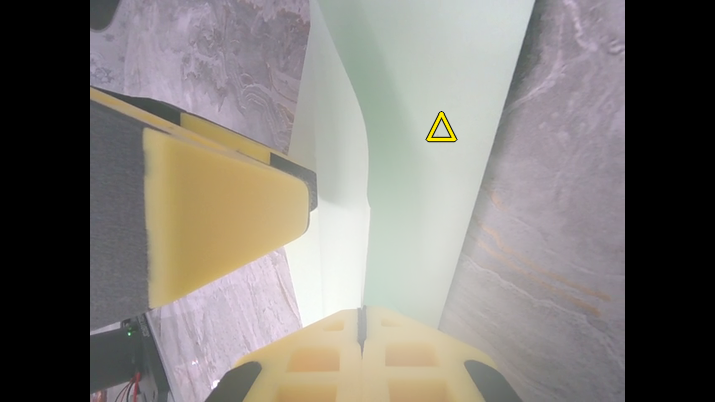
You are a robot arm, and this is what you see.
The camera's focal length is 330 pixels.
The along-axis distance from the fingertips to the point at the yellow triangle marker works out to 19 millimeters.
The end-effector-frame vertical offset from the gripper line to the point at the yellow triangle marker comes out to 53 millimeters up.
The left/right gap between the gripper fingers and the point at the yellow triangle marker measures 21 millimeters right.
